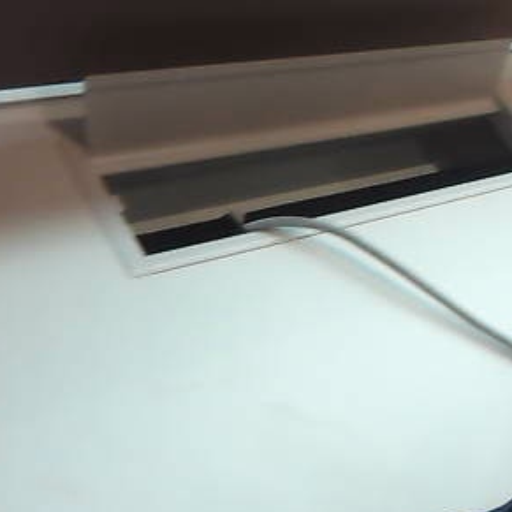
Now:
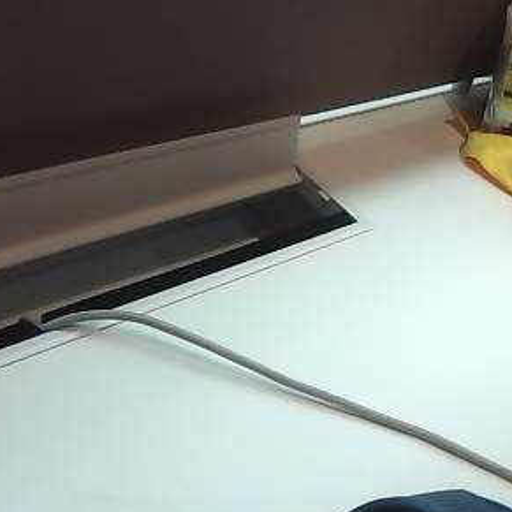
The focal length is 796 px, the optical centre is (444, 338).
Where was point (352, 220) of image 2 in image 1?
out of view
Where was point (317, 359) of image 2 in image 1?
[503, 304]
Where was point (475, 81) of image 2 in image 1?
out of view
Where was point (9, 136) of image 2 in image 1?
[234, 21]
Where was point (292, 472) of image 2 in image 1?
[473, 419]
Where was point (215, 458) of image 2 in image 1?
[400, 390]
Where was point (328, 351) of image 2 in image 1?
out of view
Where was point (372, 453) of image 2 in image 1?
out of view
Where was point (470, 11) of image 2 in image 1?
out of view
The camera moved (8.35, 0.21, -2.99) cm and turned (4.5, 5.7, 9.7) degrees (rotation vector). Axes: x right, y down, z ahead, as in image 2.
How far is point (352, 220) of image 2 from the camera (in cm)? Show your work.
In image 1: out of view, so can't triangulate
Depth by eye ≈ 76.3 cm
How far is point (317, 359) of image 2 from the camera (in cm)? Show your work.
In image 1: (503, 304)
Lens distortion: small
Without the rotation = (503, 304) rotated by (-4.5, -5.7, -9.7) degrees = (423, 364)
Parallax in x = 423 - 317 = 106 px
Pixels from centre = 423 - 444 = -21 px
Depth = (focal length · move right - pixels from centre · move ahead) / parallax = (796 · 8.35 - (-21) · (-2.99)) / 106 = (6646.6 - 62.79) / 106 = 6583.81 / 106 = 62.1 cm
